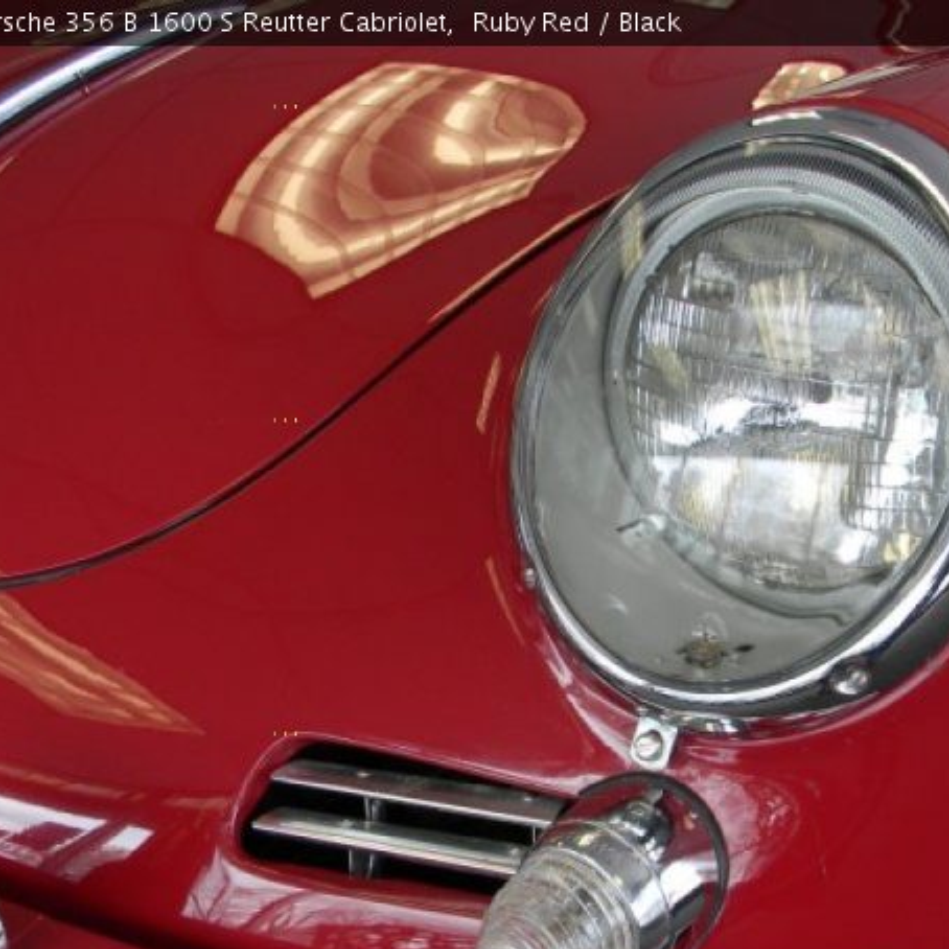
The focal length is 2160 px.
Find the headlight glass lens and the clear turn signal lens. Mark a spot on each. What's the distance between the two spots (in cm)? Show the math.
Headlight glass lens: pixel (753, 417), depth ≈ 72.2 cm
Clear turn signal lens: pixel (600, 904), depth ≈ 68.5 cm
Difference across the image ≈ 16.5 cm
Depth difference = 72.2 - 68.5 = 3.7 cm
Straight-line distance = √(difference across the image² + depth difference²) = √(16.5² + 3.7²) = 16.9 cm
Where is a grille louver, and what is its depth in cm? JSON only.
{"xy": [396, 822], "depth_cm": 76.8}
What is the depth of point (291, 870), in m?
0.770
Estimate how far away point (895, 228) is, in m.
0.698
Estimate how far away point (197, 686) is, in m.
0.796
